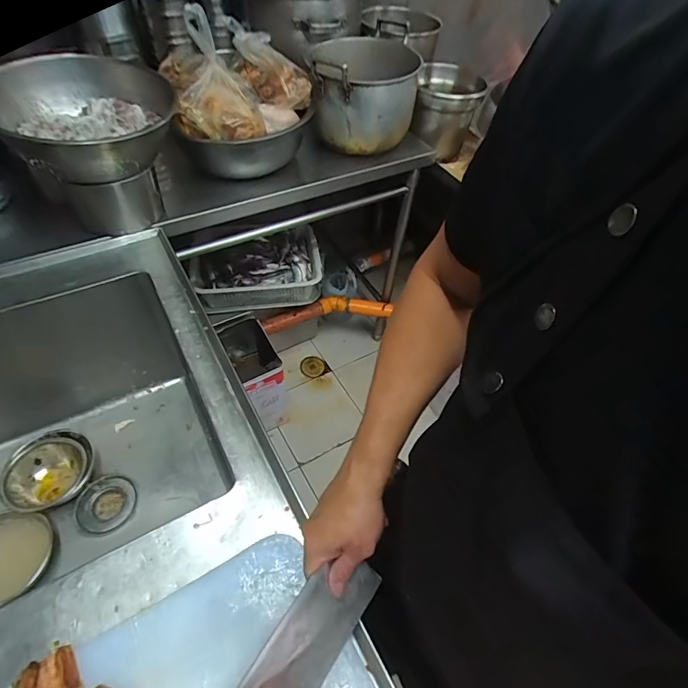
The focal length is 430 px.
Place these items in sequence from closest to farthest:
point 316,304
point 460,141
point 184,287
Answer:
point 184,287
point 460,141
point 316,304

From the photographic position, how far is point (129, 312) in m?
0.912

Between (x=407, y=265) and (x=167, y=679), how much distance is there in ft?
5.910

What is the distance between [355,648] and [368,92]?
41.96 inches

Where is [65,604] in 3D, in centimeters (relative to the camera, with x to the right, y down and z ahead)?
(-32.2, 30.1, 48.9)

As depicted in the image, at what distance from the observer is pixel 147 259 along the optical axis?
2.819ft

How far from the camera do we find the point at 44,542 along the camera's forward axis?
82.3cm

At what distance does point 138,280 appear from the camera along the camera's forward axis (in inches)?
33.17

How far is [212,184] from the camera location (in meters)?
1.000

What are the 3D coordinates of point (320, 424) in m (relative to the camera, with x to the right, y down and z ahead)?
(-0.086, 0.289, 1.528)

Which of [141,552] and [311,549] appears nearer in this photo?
[311,549]

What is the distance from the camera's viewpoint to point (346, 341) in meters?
1.806

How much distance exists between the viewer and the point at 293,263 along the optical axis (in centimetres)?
148.3

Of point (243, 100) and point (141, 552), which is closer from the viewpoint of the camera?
point (141, 552)

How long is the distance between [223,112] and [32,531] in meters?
0.929

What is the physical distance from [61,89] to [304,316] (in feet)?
3.026

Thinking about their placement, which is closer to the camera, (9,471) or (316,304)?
(9,471)

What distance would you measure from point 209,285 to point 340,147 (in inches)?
25.96

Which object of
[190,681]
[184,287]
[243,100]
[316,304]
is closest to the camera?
[190,681]

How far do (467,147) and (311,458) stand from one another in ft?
3.677

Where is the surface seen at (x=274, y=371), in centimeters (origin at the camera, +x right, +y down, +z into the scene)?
(-21.2, 8.6, 129.8)

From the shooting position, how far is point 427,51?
128.4 cm

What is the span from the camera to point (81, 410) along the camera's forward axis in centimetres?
102.9
